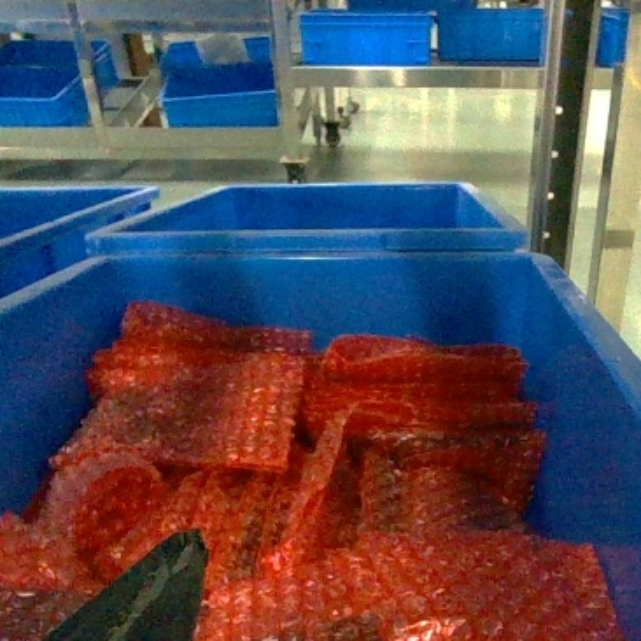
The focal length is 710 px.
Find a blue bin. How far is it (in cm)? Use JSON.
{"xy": [254, 218], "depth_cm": 96.1}
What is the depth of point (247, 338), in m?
0.505
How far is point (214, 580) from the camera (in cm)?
30.7
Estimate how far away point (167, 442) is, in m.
0.403
